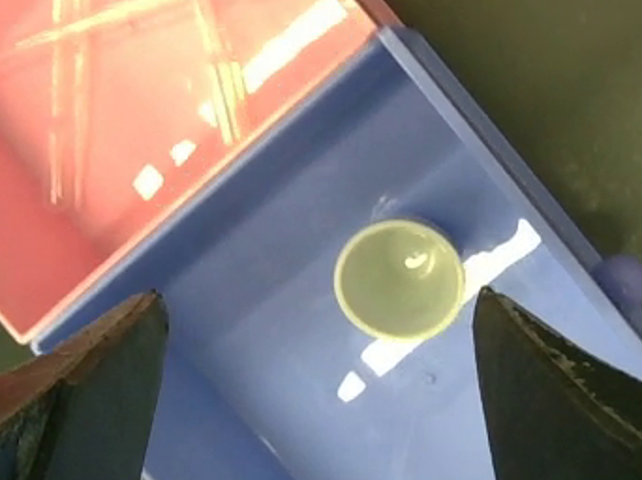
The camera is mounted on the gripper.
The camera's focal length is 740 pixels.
> How far away along the pointing direction is the pink bin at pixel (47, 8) from the gripper fingertips?
Still 177 millimeters.
> Tell me whether the pink bin is left or right of the end effector.
I'd say left.
